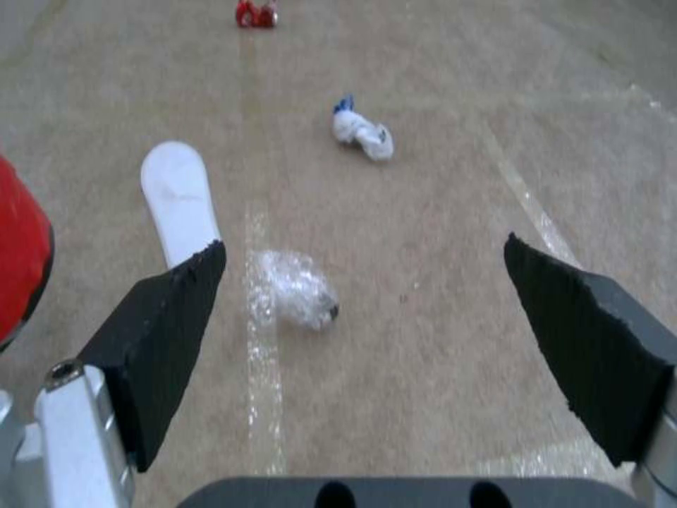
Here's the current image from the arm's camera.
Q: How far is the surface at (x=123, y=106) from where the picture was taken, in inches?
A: It's about 29.8 in away.
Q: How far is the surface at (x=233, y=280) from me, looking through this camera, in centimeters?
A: Maybe 53.1 cm.
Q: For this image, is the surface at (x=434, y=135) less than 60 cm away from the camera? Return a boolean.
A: False
